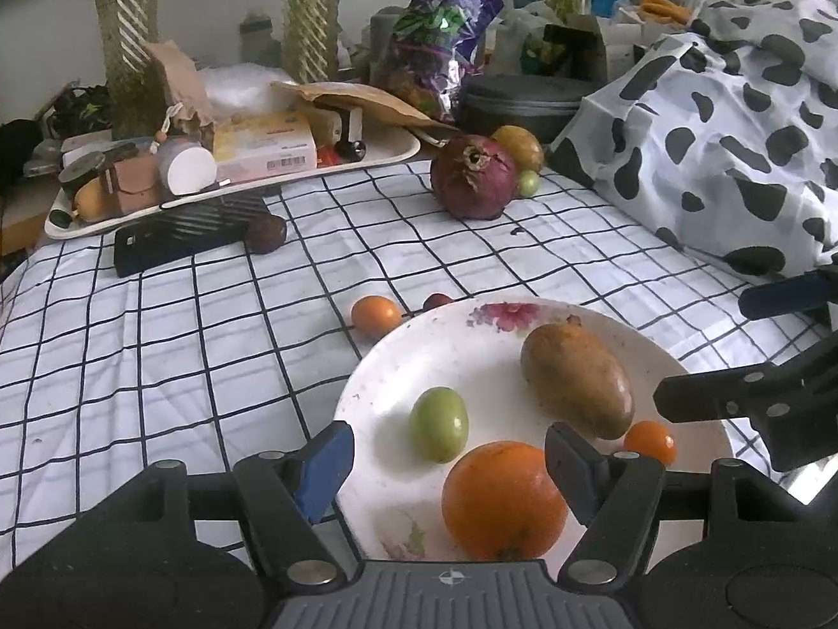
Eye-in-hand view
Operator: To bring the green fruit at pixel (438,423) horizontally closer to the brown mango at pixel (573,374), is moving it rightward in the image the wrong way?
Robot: no
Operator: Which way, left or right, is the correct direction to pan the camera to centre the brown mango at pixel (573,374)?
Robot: right
